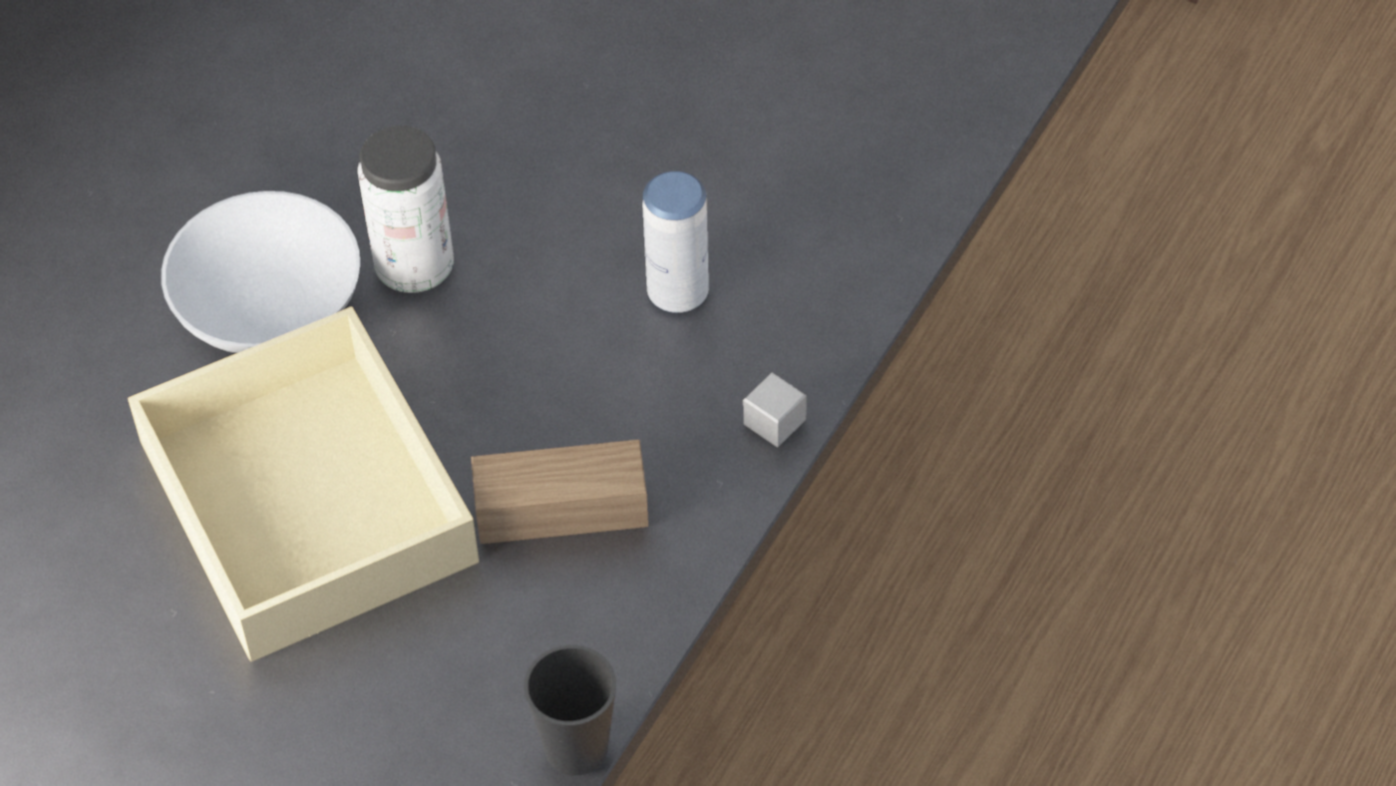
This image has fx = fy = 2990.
How far into the scene is the jar near (406, 208), counting from the camera?
=> 8.2 ft
How far are the jar near (406, 208) and the can near (676, 241) from each other?
=> 0.7 ft
distance the cup near (572, 706) and the bowl near (259, 268)
=> 1.8 ft
depth of the cup near (572, 706)
=> 7.7 ft
Please report the distance between the lens and the bowl near (259, 268).
=> 8.6 ft
Is the distance from the camera to point (1036, 704) smaller than the distance from the camera to point (622, 697)?
=> No
